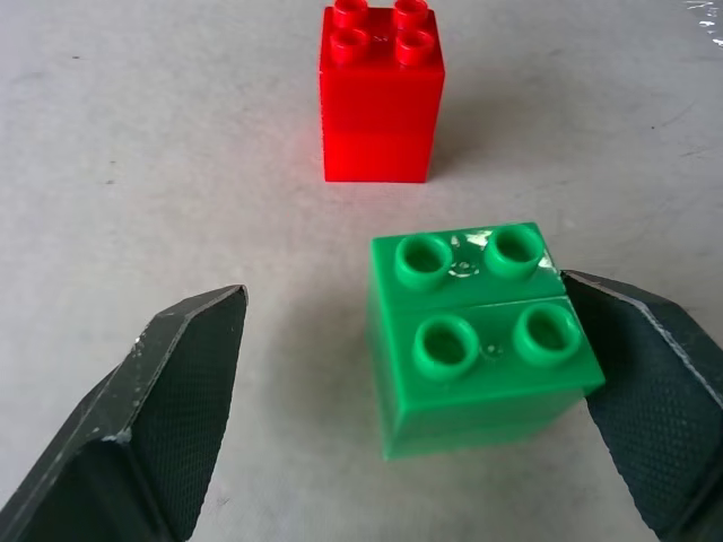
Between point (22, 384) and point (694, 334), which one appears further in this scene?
point (22, 384)

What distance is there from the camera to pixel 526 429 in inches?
3.53

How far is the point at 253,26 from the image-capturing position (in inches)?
7.25

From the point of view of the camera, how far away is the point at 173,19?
187 mm

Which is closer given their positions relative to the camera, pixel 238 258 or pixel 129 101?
pixel 238 258

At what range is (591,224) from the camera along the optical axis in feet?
0.427

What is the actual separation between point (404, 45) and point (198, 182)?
0.243ft

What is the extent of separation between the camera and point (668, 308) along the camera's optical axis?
0.244 ft

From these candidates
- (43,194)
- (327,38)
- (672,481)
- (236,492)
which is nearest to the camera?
(672,481)

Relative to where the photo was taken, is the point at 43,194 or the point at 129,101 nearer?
the point at 43,194

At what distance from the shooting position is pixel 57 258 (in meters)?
0.123

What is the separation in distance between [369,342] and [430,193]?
5.4 centimetres

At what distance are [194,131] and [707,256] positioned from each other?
0.532 feet

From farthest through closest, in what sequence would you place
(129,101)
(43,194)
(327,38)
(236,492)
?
(129,101) > (43,194) > (327,38) > (236,492)

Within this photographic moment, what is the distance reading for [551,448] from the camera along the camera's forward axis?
3.70 inches

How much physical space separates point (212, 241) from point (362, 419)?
0.065m

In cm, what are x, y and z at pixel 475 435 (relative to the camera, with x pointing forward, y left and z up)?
(8.7, -2.2, -3.2)

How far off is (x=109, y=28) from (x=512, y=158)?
0.563ft

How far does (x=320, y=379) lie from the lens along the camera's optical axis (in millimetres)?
104

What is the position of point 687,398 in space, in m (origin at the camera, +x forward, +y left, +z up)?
(0.063, -0.047, -0.018)

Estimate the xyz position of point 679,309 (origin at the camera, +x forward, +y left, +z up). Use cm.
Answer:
(7.4, -5.4, -0.6)

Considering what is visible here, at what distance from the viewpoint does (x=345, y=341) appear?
109 mm

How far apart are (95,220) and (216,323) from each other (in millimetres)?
75
